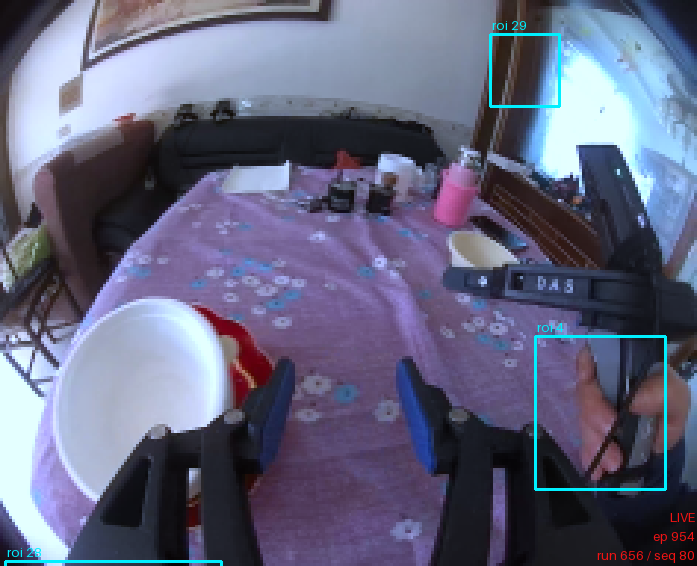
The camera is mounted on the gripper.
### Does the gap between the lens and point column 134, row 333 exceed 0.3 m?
Nope

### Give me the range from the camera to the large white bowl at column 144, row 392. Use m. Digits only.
0.161

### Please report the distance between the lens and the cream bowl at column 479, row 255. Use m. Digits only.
0.466

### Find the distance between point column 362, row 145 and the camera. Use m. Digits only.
1.436

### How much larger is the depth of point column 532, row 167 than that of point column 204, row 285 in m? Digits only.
0.747

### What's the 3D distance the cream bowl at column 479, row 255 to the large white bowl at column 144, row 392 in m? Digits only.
0.541

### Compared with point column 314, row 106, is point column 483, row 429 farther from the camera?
Nope

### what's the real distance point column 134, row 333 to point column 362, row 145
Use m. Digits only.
1.596

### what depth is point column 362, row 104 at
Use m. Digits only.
1.461

